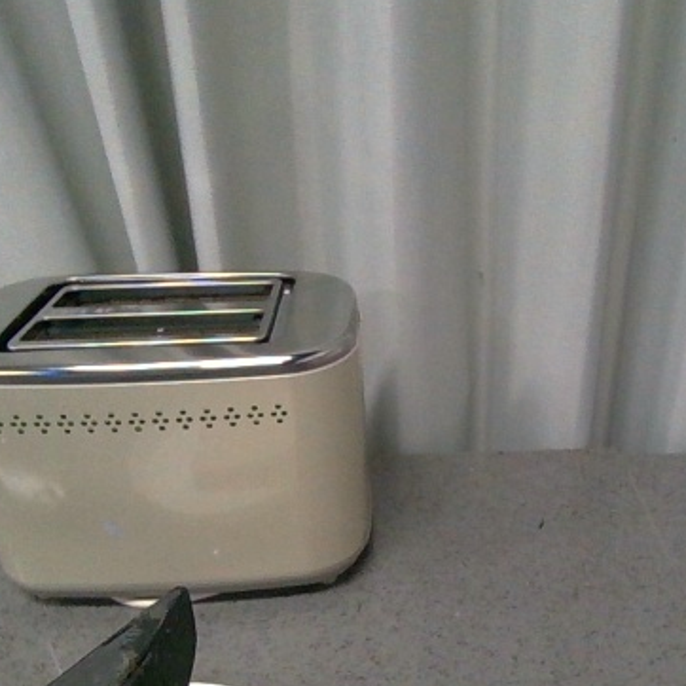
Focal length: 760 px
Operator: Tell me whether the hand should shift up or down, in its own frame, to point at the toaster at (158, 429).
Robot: You'd move down.
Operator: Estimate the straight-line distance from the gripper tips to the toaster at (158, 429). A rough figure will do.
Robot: Something like 37 centimetres.
